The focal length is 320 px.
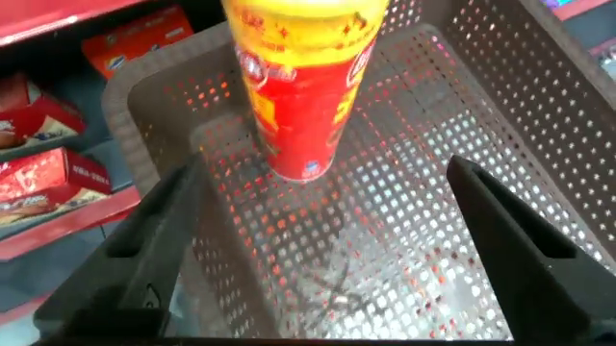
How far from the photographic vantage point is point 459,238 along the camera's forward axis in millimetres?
290

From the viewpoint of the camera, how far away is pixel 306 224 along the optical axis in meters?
0.292

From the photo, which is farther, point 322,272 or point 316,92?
point 322,272

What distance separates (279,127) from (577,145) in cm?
26.8

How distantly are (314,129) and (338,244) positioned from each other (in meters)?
0.143

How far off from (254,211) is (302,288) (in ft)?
0.266

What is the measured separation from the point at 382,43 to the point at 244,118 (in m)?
0.168

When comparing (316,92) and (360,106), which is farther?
(360,106)

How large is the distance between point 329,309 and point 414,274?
0.272ft

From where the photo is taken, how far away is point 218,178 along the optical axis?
11.65 inches

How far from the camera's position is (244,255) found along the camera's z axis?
0.913 feet

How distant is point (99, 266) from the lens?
2.81 inches

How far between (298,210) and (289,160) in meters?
0.074

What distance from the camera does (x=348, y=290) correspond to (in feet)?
0.915

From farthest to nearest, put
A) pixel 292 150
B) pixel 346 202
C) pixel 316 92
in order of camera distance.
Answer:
pixel 346 202 > pixel 292 150 > pixel 316 92

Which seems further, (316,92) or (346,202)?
(346,202)

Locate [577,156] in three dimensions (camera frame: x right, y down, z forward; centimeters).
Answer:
(23.9, -1.4, 27.5)

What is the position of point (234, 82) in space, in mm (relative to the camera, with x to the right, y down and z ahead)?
(-65, -80, 279)

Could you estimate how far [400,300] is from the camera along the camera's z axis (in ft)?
0.916

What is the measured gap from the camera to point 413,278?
28.3cm

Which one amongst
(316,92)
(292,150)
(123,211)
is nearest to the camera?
(316,92)

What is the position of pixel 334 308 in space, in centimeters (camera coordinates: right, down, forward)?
(2.4, 11.9, 27.4)

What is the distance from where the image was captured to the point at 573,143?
27.4 cm
